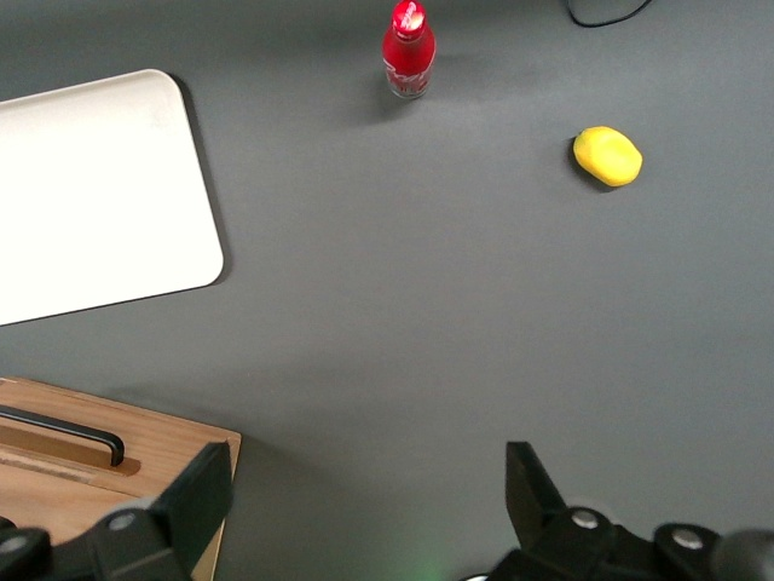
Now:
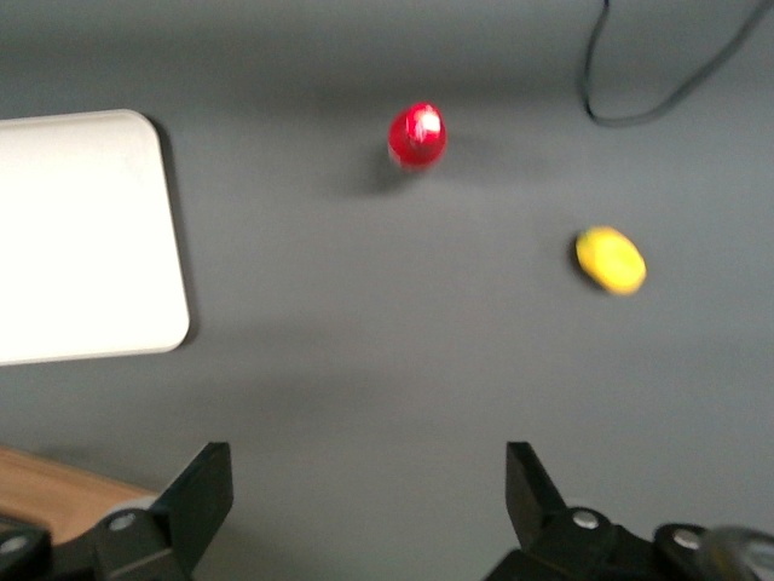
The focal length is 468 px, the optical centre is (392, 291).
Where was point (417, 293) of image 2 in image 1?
[428, 209]
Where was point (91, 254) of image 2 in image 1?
[131, 205]
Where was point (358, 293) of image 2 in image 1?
[373, 214]
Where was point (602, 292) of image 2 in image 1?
[603, 188]
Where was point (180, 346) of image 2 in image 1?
[218, 282]
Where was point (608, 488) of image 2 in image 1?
[632, 381]
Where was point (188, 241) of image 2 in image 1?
[215, 183]
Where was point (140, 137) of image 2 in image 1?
[164, 93]
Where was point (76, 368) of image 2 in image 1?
[128, 312]
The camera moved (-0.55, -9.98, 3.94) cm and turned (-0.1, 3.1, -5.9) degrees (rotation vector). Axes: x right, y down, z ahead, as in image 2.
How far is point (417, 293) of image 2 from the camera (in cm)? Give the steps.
Match in image 1: (428, 209)
Lens distortion: small
Corrected for the turn = (428, 209) rotated by (0.1, -3.1, 5.9) degrees = (411, 211)
Shift in y = 211 - 293 = -82 px
Pixels from centre = 211 - 291 = -80 px
Depth = (focal length * move down - pixels from centre * move ahead) / shift = (468 * (-9.98) - (-80) * 3.94) / (-82) = (-4670.64 - (-315.2)) / (-82) = -4355.44 / (-82) = 53.1 cm
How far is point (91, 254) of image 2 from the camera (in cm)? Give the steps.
Match in image 1: (131, 205)
Lens distortion: small
Corrected for the turn = (131, 205) rotated by (0.1, -3.1, 5.9) degrees = (107, 173)
Shift in y = 173 - 254 = -81 px
Pixels from centre = 173 - 291 = -118 px
Depth = (focal length * move down - pixels from centre * move ahead) / shift = (468 * (-9.98) - (-118) * 3.94) / (-81) = (-4670.64 - (-464.92)) / (-81) = -4205.72 / (-81) = 51.9 cm
